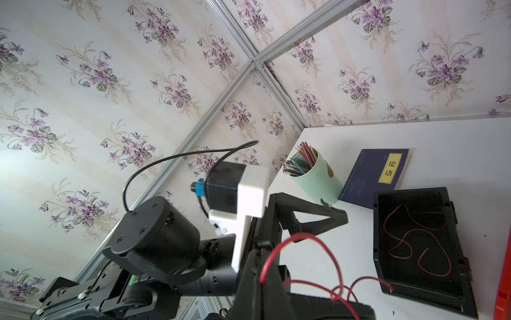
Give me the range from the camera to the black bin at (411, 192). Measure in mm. roughly 365 mm
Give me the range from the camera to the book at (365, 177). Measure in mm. roughly 522 mm
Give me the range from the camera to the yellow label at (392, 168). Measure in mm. roughly 484 mm
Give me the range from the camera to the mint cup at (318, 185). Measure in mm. roughly 507 mm
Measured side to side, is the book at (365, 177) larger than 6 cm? yes
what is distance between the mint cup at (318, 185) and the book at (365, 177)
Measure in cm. roughly 14.5 cm
